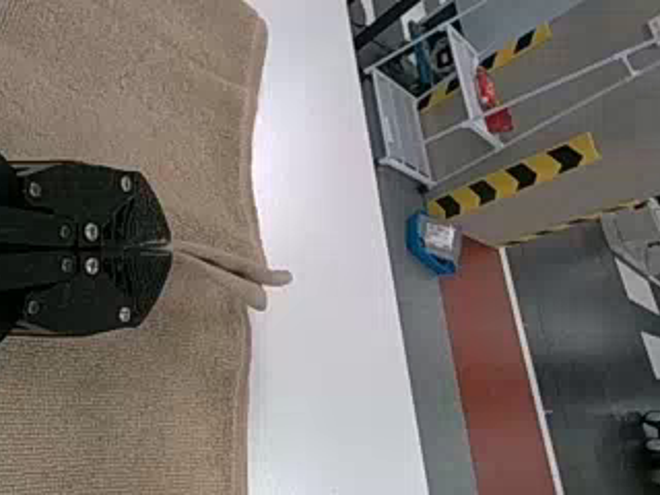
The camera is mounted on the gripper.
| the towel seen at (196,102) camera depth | 0.34 meters |
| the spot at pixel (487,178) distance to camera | 2.14 meters |
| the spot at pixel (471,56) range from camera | 2.09 meters |
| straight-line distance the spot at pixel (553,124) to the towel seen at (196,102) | 1.98 meters |
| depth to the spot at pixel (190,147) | 0.32 meters |
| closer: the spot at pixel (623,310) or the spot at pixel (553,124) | The spot at pixel (553,124) |
